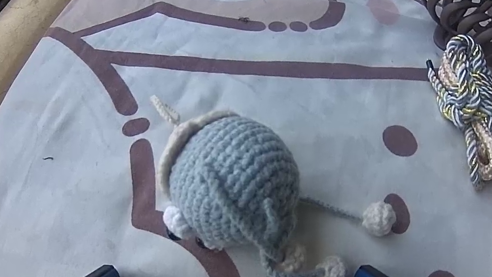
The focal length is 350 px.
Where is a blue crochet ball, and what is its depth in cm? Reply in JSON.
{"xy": [233, 177], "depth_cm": 11.8}
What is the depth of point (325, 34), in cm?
21.8
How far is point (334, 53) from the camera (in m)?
0.209
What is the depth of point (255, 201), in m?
0.120
